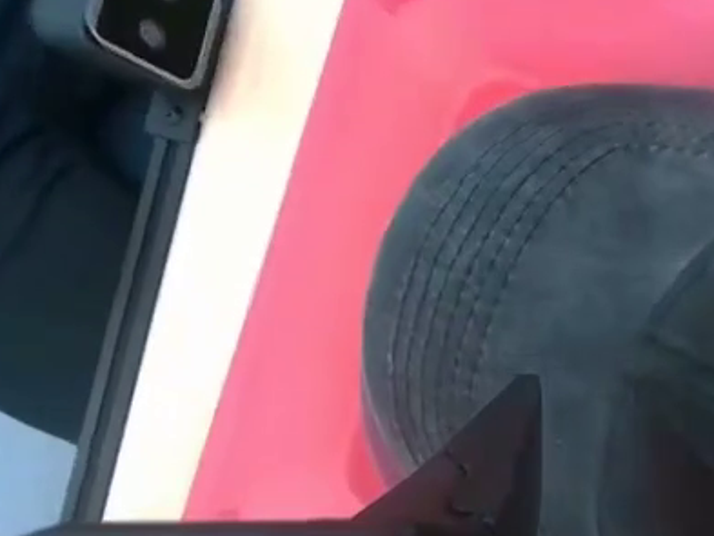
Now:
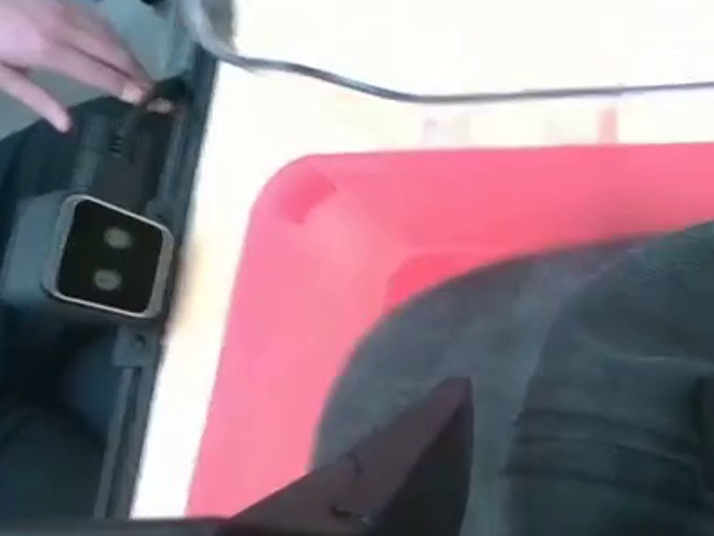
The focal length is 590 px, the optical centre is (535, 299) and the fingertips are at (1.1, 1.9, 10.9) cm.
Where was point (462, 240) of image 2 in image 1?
[553, 61]
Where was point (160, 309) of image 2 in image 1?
[204, 81]
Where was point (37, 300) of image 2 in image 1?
[75, 39]
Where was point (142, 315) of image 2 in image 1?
[185, 82]
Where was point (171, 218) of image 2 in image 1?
out of view
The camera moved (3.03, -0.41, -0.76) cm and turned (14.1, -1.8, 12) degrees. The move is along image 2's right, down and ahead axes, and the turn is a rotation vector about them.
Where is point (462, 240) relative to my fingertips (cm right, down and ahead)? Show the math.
In image 1: (553, 61)
Lens distortion: small
Corrected for the turn = (553, 61) rotated by (-14.1, 1.8, -12) degrees = (538, 216)
Disparity in x = 538 - 462 = 76 px
Pixels from centre = 538 - 535 = 3 px
Depth = (focal length * move right - pixels from centre * move ahead) / disparity = (590 * 3.03 - 3 * (-0.76)) / 76 = (1787.7 - (-2.28)) / 76 = 1789.98 / 76 = 23.6 cm
Right of the camera = (x - centre x) * depth / focal length = (462 - 535) * 23.6 / 590 = -2.9 cm
Down from the camera = (y - centre y) * depth / focal length = (240 - 299) * 23.6 / 590 = -2.4 cm
Offset = (right, down, depth) - fingertips = (-2.9, -2.4, 23.6) - (1.1, 1.9, 10.9) = (-4.0, -4.3, 12.7) cm
Would closing now pinch that exact spot? no
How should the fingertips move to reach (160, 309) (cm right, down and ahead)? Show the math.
In image 1: (204, 81)
Lens distortion: small
Corrected for the turn = (204, 81) rotated by (-14.1, 1.8, -12) degrees = (220, 302)
Disparity in x = 220 - 160 = 60 px
Pixels from centre = 220 - 535 = -315 px
Depth = (focal length * move right - pixels from centre * move ahead) / disparity = (590 * 3.03 - (-315) * (-0.76)) / 60 = (1787.7 - 239.4) / 60 = 1548.3 / 60 = 25.8 cm
Right of the camera = (x - centre x) * depth / focal length = (160 - 535) * 25.8 / 590 = -16.4 cm
Down from the camera = (y - centre y) * depth / focal length = (309 - 299) * 25.8 / 590 = 0.4 cm
Offset = (right, down, depth) - fingertips = (-16.4, 0.4, 25.8) - (1.1, 1.9, 10.9) = (-17.5, -1.5, 14.9) cm
Would closing now pinch that exact spot? no
